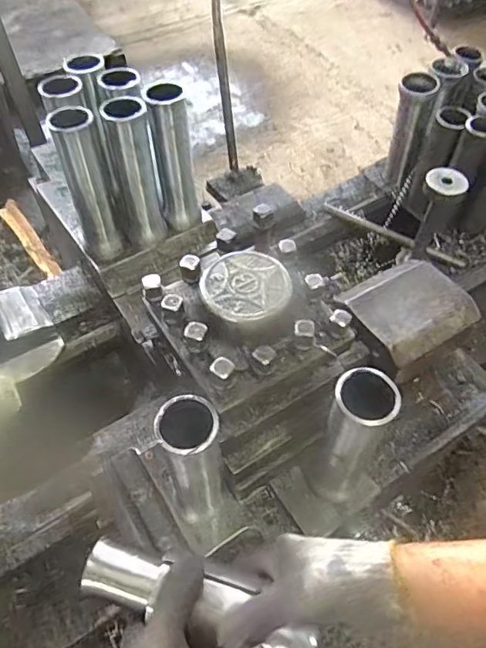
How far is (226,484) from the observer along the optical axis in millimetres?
548

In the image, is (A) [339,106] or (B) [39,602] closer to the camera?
(B) [39,602]

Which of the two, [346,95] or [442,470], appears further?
[346,95]

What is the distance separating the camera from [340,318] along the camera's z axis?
46.5cm

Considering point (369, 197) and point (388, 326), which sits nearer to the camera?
point (388, 326)

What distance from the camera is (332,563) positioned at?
36.5 cm

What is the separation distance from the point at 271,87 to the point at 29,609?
2.622m

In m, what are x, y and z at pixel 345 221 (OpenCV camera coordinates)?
(0.173, -0.172, 0.847)

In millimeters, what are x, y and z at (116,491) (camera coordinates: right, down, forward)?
(-140, 185, 560)

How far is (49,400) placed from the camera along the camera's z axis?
0.728 m

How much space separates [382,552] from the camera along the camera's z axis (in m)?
0.374

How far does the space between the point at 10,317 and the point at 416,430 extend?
470 mm

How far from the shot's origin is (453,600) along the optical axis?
354 millimetres

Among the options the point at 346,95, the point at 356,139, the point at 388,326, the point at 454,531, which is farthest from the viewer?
the point at 346,95

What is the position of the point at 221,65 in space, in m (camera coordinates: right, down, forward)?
(-0.033, -0.404, 0.787)

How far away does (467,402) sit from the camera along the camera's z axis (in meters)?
0.630

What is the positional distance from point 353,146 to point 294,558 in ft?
7.240

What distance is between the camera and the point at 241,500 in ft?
1.792

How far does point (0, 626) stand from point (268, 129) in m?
2.271

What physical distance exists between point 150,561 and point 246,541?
152mm

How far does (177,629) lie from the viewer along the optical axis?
1.157 ft

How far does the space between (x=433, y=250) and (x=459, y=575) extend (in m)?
0.563

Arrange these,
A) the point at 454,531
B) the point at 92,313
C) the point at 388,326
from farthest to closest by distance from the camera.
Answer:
the point at 454,531 > the point at 92,313 > the point at 388,326
